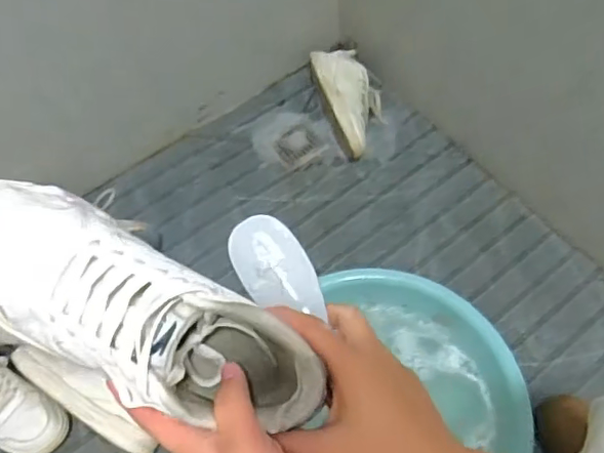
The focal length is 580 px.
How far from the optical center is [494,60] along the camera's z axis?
0.908 meters

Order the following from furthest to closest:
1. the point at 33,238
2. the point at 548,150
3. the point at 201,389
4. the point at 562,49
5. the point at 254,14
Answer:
the point at 254,14 > the point at 548,150 > the point at 562,49 > the point at 201,389 > the point at 33,238

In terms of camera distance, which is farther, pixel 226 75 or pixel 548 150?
pixel 226 75

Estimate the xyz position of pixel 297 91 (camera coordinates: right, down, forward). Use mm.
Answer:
(-8, -263, 1124)

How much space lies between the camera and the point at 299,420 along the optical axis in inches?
13.01

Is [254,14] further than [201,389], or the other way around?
[254,14]

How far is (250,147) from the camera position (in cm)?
108.9

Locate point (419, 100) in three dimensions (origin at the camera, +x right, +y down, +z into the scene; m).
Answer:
(0.221, -0.236, 1.074)

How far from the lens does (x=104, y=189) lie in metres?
1.049

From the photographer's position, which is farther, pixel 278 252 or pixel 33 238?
pixel 278 252

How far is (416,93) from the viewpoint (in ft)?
3.518

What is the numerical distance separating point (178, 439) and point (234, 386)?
0.149ft

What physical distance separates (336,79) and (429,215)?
0.980 ft

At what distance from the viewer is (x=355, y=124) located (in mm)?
1018

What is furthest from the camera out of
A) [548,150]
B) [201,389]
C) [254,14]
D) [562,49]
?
[254,14]

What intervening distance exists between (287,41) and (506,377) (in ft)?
2.315

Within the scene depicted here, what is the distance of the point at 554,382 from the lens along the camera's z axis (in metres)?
0.867

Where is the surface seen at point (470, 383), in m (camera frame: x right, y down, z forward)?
(0.230, 0.215, 0.780)

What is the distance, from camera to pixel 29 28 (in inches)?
34.97

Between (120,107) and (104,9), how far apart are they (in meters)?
0.162

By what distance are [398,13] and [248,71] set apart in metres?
0.293

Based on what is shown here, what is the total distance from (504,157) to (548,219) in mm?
131

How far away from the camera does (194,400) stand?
380 millimetres
